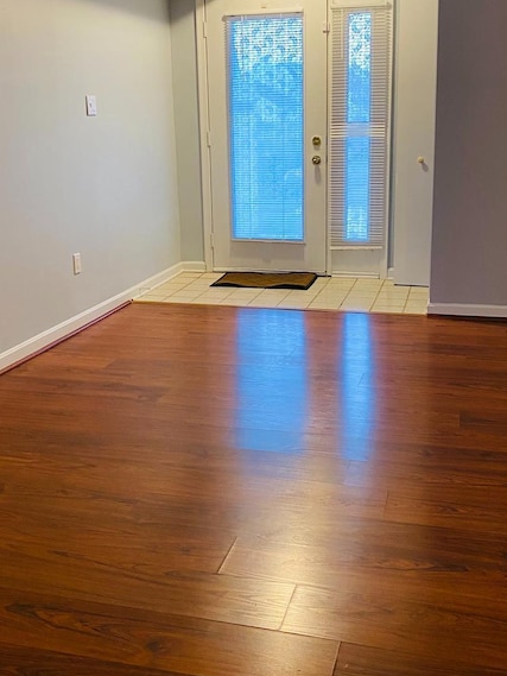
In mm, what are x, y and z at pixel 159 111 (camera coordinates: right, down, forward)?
(-679, -1638, 5271)

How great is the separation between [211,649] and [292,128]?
417 centimetres

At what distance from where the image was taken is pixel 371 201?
5311mm

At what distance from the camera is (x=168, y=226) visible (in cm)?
555

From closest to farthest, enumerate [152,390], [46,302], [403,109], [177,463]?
[177,463], [152,390], [46,302], [403,109]

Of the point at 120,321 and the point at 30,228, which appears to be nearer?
the point at 30,228

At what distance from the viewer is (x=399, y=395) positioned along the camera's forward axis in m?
3.31

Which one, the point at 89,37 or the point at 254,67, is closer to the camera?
the point at 89,37

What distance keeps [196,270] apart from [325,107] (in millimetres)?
1605

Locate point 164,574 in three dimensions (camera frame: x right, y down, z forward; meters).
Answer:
(-0.24, 0.65, 2.12)

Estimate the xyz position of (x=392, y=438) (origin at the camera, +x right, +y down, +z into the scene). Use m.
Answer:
(0.53, 0.38, 2.88)

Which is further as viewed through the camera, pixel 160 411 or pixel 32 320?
pixel 32 320

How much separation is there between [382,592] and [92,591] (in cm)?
77

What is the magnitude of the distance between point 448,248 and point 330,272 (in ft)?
4.47

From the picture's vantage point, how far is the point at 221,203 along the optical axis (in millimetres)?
5632

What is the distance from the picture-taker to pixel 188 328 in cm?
437

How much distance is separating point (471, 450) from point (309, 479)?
0.63m

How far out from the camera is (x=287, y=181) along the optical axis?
5.45 m

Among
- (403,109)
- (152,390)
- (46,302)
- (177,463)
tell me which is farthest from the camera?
(403,109)

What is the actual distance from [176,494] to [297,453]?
0.50m

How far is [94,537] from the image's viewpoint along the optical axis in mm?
2302

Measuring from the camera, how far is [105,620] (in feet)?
6.38

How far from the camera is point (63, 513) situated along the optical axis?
243 centimetres
